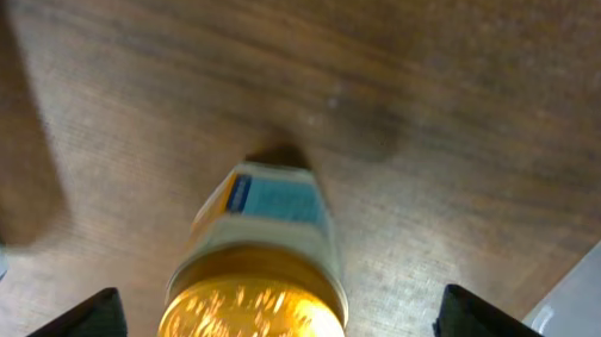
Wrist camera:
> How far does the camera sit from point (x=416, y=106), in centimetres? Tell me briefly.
Somewhere near 11.0 centimetres.
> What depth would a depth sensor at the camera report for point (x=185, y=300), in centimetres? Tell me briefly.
Somewhere near 7.4 centimetres.
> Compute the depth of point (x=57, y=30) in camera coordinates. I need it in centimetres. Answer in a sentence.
Its depth is about 10.1 centimetres.
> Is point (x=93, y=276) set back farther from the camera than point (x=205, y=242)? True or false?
True.
